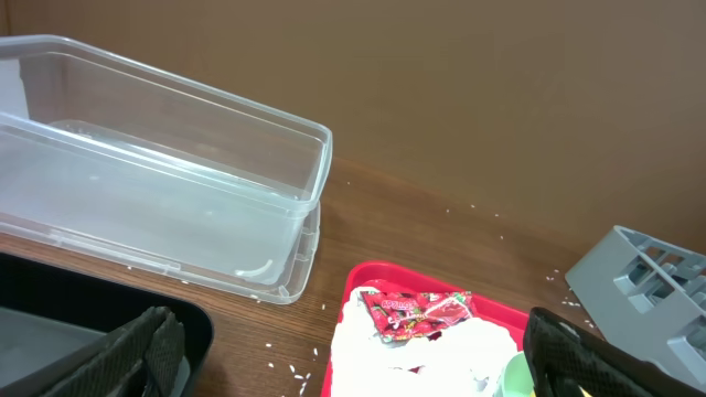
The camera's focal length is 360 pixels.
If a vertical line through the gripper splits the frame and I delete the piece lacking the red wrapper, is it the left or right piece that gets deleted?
left
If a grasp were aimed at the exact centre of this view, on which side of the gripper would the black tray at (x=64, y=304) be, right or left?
left
